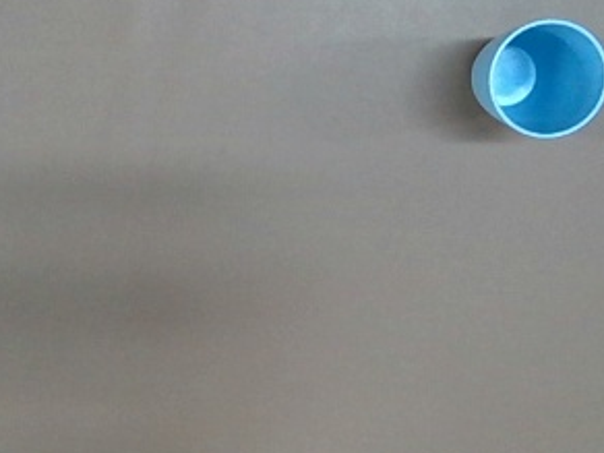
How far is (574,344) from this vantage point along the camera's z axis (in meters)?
0.692

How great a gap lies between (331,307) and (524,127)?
212 mm

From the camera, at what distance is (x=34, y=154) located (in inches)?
25.43

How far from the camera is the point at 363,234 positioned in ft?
2.191

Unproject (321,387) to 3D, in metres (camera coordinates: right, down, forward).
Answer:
(0.015, 0.137, 0.694)

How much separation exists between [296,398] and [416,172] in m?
0.217

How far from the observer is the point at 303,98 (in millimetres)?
643

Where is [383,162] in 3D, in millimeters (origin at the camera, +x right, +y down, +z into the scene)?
(65, -53, 656)

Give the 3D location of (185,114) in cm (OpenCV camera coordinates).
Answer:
(-9.5, -9.1, 64.3)

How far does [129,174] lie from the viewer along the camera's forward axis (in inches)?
25.65

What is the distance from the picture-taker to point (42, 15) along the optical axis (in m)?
0.623

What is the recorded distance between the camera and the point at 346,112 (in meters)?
0.647

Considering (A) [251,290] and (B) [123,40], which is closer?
(B) [123,40]

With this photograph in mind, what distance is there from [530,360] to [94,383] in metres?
0.372

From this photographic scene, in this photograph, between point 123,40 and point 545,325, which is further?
point 545,325

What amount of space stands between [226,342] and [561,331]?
0.921 feet

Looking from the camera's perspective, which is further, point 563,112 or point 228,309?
point 228,309

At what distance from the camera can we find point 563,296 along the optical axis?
0.683 m

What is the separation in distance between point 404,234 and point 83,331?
283 mm

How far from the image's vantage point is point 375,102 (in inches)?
25.44

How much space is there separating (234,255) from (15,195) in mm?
190
